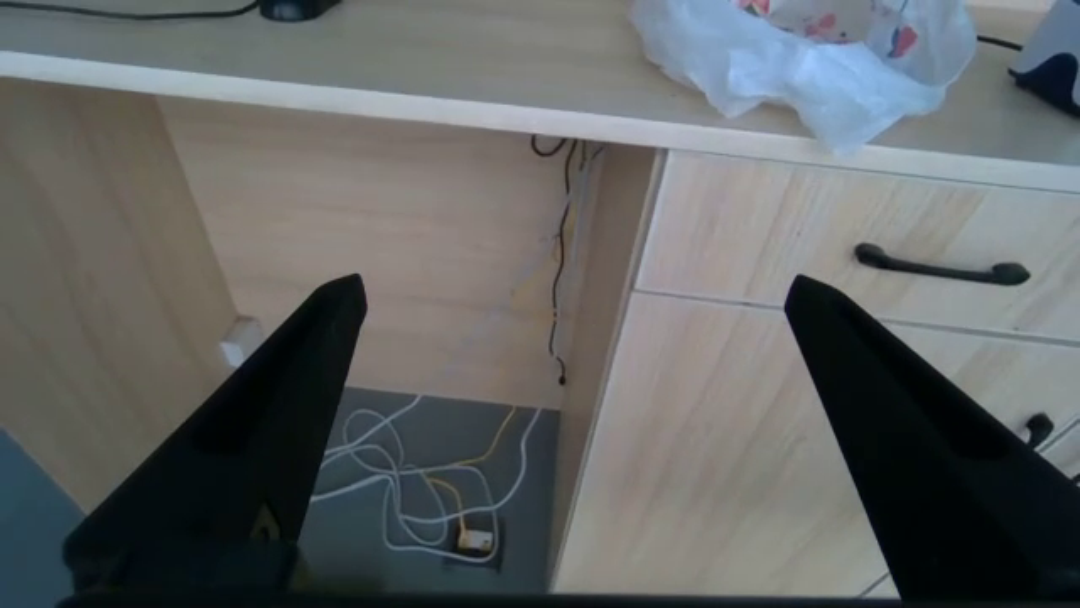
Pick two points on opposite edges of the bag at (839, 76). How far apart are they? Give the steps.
True span ≈ 20.9 cm
Opposite edges: (670, 76), (957, 76)
Span in the image = 957 - 670 = 287 px
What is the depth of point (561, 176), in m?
0.946
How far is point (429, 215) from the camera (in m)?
1.019
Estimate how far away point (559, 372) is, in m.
1.264
